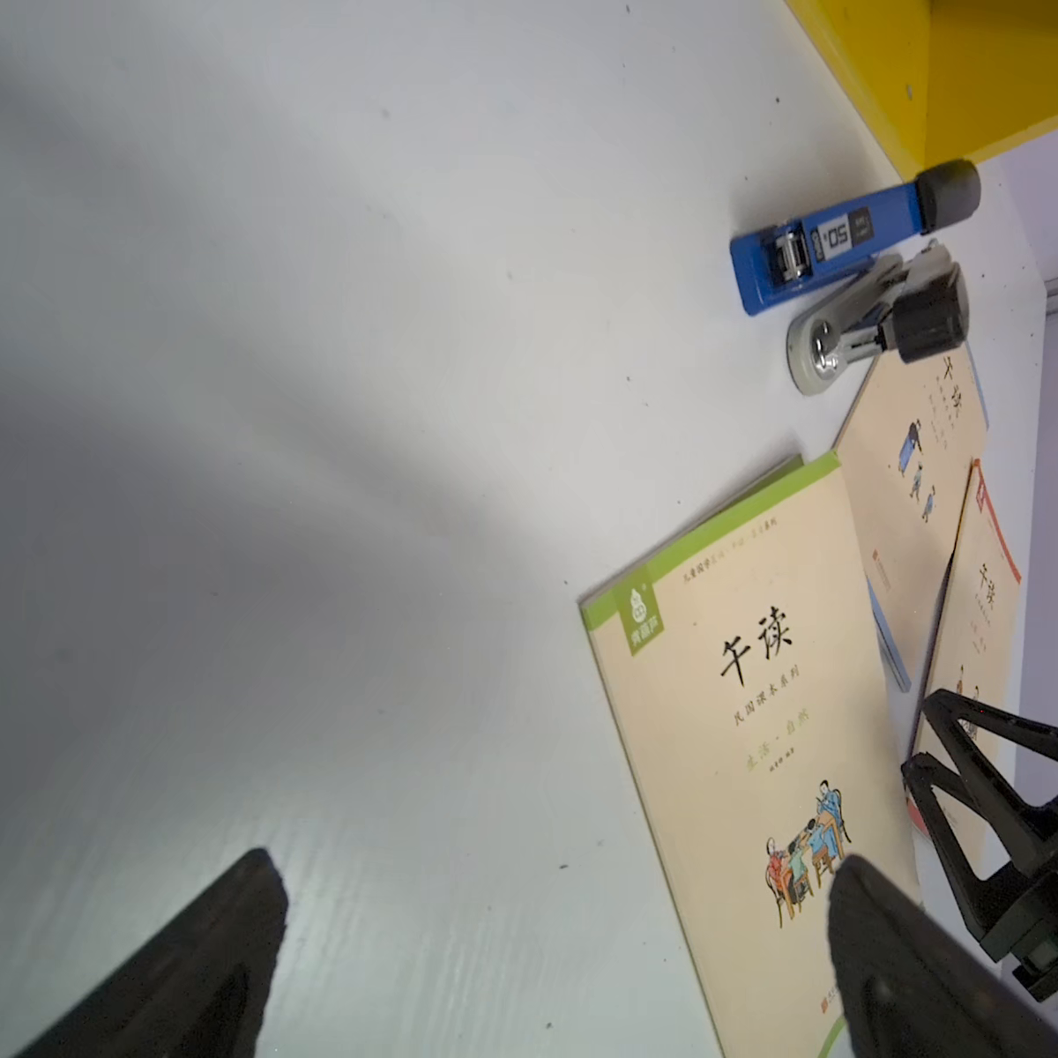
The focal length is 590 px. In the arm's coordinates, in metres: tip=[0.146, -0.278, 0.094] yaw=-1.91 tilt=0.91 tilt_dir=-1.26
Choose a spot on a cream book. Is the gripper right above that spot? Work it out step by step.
Cream book: at (735, 641)
Spot straight below the gripper: (336, 763)
Offset right in the picture ~ 0.170 m
Offset up in the picture ~ 0.014 m
Picture right, in the arm's axes = (cos(yaw), sin(yaw)) = (cos(-1.91), sin(-1.91)) = (-0.333, -0.943)
Picture up, in the arm's axes = (-sin(yaw), cos(yaw)) = (0.943, -0.333)
Move = offset right * picture right + offset up * picture up = 0.170 * (-0.333, -0.943) + 0.014 * (0.943, -0.333) = (-0.043, -0.165) m
Target = tip + move = (0.146, -0.278) + (-0.043, -0.165) = (0.103, -0.443) m
Length of the move = sqrt((-0.043)**2 + (-0.165)**2) = 0.171 m
Lined up (within 0.02 m)? 0.171 >= 0.02, so no
